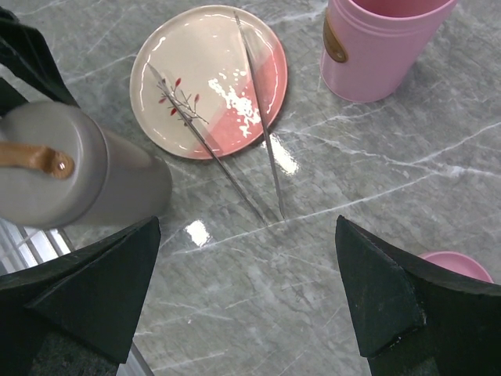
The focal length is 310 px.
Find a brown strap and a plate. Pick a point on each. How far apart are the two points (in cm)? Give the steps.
Brown strap: pixel (37, 157), depth: about 22.9 cm
Plate: pixel (196, 50), depth: about 41.0 cm
Gap across the image: about 18.1 cm
Depth gap = 41.0 - 22.9 = 18.1 cm
Straight-line distance = sqrt(gap across the image^2 + depth gap^2) = sqrt(18.1^2 + 18.1^2) = 25.6 cm
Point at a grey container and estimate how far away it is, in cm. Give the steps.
Pixel: (119, 184)
Opposite edges: (86, 114), (86, 223)
Size in the image = 223 - 114 = 109 px
Real size: about 9.2 cm
Depth = focal length * real size / size in the image = 310 * 9.2 / 109 = 26.2 cm
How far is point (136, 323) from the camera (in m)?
0.123
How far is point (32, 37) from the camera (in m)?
0.278
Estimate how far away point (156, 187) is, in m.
0.355
